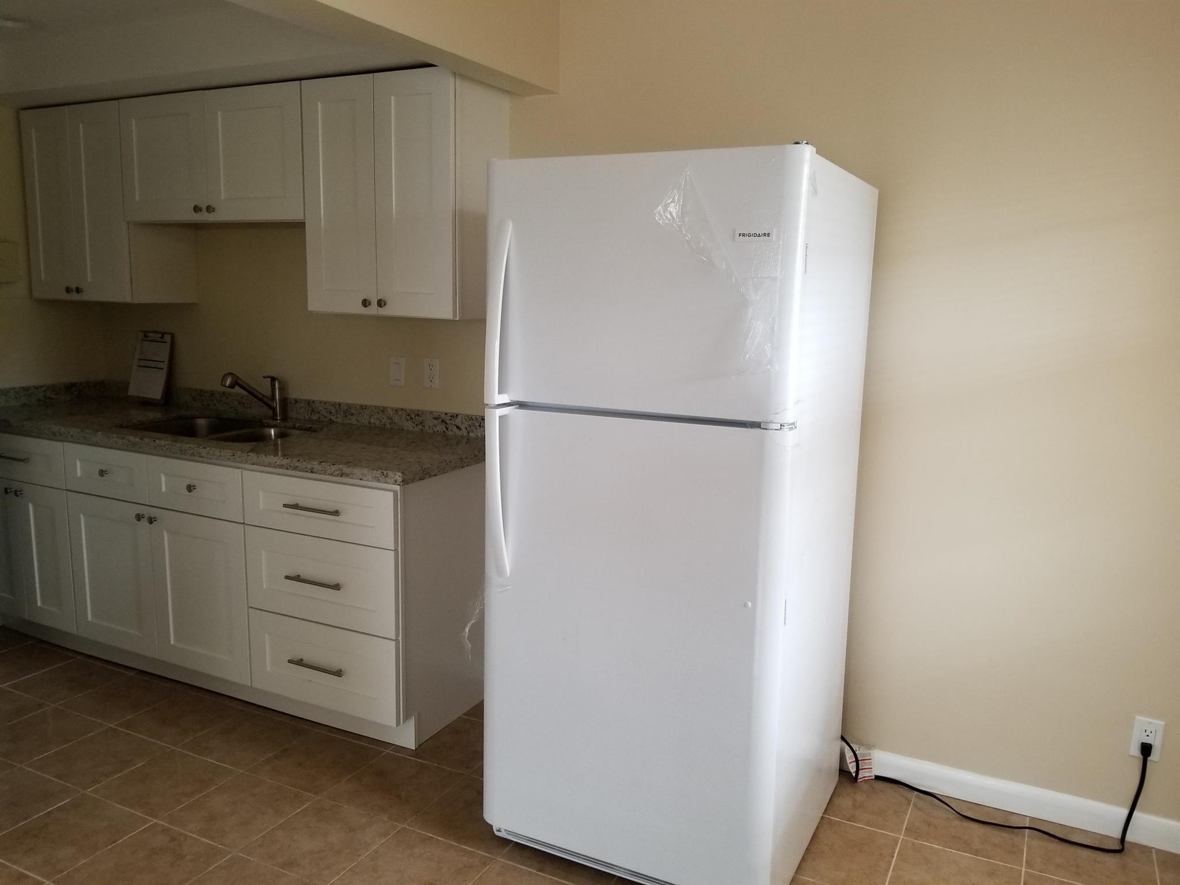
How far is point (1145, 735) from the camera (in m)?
2.34
